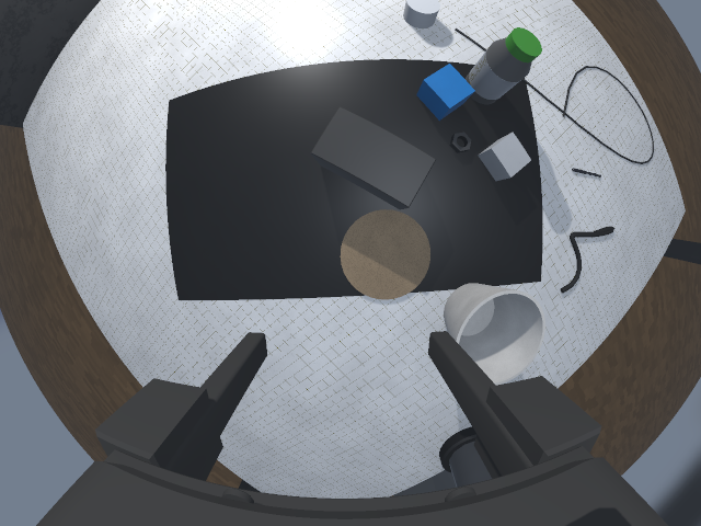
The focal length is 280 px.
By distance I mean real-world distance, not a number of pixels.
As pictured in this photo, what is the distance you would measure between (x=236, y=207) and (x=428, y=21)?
1.005ft

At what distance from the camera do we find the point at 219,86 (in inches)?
10.09

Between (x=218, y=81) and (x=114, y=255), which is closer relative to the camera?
(x=218, y=81)

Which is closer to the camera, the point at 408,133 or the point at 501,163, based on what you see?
the point at 501,163

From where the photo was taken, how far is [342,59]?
24.8 centimetres

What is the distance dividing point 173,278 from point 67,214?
0.280 meters

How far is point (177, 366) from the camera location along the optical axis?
0.318m

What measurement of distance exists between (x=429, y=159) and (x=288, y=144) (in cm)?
14.7

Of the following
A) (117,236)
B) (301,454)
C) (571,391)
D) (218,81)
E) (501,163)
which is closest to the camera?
(501,163)

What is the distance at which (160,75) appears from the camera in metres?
0.253

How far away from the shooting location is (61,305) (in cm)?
138.0

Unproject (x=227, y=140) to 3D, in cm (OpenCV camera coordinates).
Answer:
(-13.7, -13.6, 26.8)

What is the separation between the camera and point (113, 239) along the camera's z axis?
29.3 cm

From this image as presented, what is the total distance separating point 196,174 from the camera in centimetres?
27.5

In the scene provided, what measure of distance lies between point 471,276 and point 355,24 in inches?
12.59

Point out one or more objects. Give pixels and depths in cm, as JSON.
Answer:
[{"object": "block", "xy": [505, 157], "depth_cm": 22.7}, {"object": "bottle", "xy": [503, 65], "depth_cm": 17.2}, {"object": "nut", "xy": [457, 146], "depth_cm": 25.0}, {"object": "box", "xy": [372, 158], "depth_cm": 21.2}, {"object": "cup", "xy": [496, 328], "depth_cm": 27.1}, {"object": "coaster", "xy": [385, 254], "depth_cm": 27.8}]

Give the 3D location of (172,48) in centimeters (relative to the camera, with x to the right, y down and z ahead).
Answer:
(-24.6, -29.6, 24.6)

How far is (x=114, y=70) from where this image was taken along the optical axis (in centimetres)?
24.9
